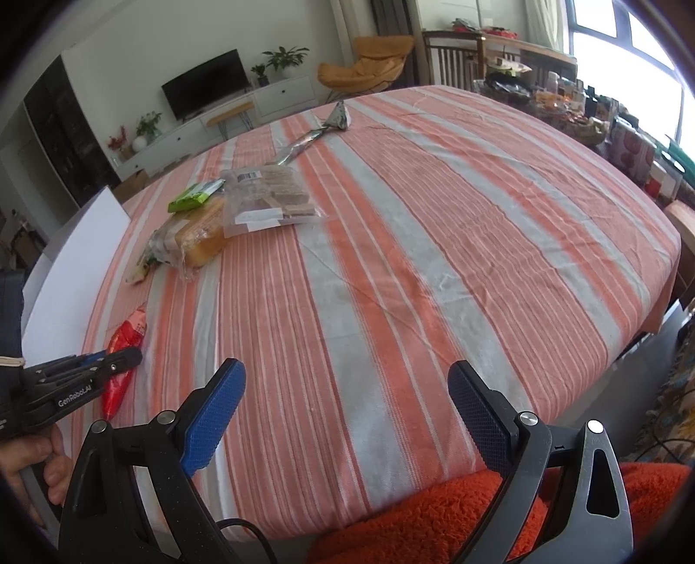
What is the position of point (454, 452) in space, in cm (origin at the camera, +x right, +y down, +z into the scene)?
(6.0, 9.0, 11.6)

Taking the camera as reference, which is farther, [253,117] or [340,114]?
[253,117]

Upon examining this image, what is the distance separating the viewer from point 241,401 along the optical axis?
0.16 m

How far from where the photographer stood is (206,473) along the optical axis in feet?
0.42

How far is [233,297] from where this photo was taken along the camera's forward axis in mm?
217

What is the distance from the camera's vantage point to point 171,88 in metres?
1.74

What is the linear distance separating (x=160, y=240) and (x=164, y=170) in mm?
2816

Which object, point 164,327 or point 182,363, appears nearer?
point 182,363

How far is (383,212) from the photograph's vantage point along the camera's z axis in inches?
9.61

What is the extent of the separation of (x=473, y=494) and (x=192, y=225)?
0.975 ft

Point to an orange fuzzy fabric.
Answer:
[435, 516]

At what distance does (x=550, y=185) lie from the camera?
8.97 inches

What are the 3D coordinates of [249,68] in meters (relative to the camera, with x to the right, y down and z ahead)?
(-0.956, -2.212, 1.910)

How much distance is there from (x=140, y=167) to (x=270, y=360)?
321.0cm

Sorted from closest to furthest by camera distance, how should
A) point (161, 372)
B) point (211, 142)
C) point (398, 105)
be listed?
point (161, 372) → point (398, 105) → point (211, 142)

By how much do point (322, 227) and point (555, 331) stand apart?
21.6cm

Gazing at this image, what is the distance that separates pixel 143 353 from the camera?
200 mm

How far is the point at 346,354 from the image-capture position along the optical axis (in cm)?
16.6
